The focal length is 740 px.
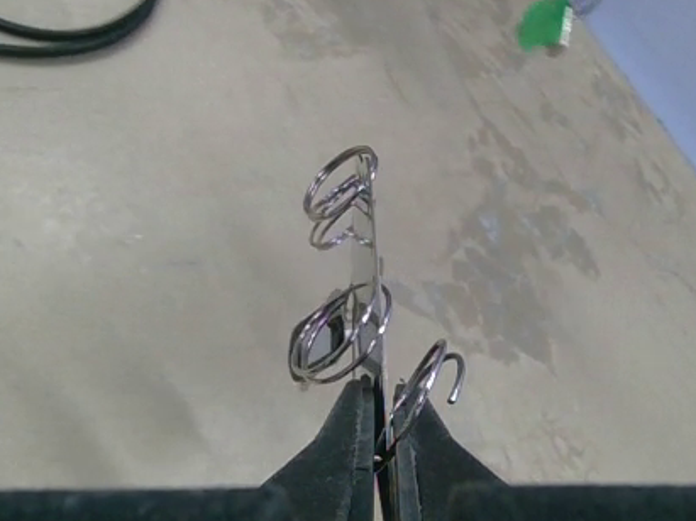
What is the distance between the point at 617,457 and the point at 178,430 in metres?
0.255

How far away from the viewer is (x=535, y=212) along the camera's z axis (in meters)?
0.482

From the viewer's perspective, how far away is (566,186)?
508 millimetres

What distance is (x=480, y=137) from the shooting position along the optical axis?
0.489 m

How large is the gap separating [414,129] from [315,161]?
80 mm

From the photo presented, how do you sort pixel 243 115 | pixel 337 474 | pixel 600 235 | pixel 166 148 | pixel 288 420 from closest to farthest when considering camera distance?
pixel 337 474, pixel 288 420, pixel 166 148, pixel 243 115, pixel 600 235

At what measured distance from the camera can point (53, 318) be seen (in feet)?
1.045

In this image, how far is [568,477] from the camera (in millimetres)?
402

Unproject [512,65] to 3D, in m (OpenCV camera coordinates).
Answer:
(0.123, -0.146, 0.540)

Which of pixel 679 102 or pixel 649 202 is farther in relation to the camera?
pixel 679 102

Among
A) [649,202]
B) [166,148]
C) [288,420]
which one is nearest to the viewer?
[288,420]

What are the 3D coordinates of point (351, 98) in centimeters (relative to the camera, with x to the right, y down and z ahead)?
(0.3, -9.9, 45.0)

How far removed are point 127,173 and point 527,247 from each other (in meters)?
0.245

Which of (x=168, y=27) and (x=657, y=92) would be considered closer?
(x=168, y=27)

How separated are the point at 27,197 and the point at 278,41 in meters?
0.180

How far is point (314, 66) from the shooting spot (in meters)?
0.447

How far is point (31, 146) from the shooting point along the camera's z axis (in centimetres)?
34.6

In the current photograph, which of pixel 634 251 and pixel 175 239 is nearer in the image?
pixel 175 239

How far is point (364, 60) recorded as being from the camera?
0.471 metres

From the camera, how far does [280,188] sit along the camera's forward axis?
0.399m

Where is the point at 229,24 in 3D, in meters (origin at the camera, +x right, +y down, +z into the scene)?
(-0.069, -0.138, 0.431)

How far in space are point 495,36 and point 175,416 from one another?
37.4 centimetres
